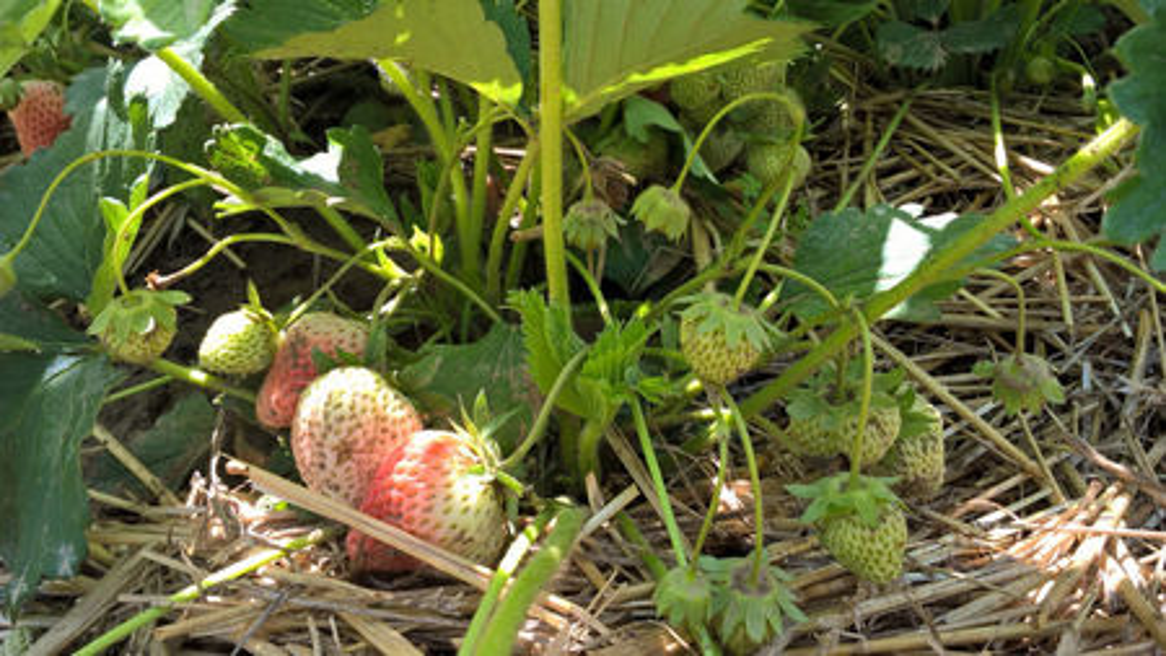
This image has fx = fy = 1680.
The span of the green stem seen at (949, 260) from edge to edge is 4mm.
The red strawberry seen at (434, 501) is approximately 33mm in width.
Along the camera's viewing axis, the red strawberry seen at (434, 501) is 405mm out.
